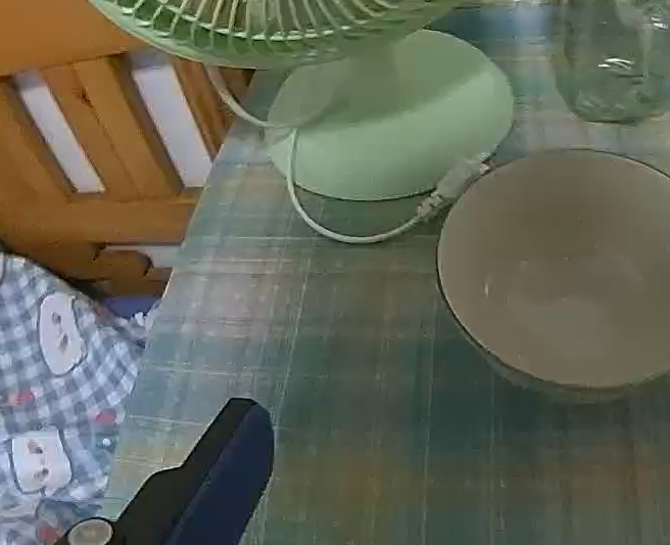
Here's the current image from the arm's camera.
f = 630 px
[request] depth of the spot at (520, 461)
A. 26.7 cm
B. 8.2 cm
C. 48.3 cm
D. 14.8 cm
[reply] A
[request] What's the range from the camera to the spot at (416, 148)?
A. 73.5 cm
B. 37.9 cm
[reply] B
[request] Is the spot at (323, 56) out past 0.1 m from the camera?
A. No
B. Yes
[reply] B
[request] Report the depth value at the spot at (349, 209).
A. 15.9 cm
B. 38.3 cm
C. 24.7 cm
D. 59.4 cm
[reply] B
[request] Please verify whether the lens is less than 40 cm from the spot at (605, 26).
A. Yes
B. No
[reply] A
